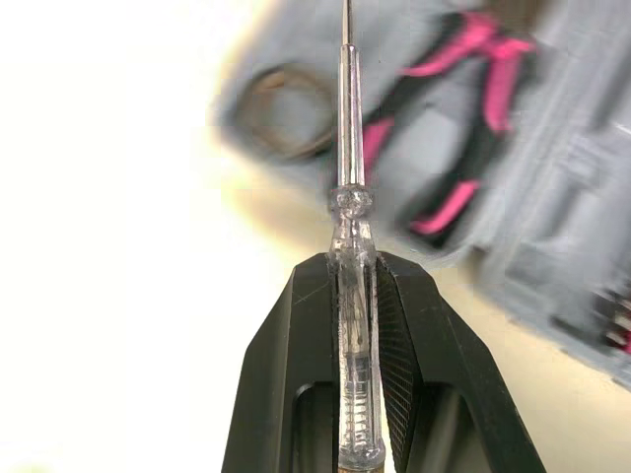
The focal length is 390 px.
more remote of the spot at [443, 251] and the spot at [346, 219] - the spot at [443, 251]
the spot at [510, 45] to the spot at [472, 188] straight line - 7 centimeters
depth to the spot at [521, 311] - 16 centimeters
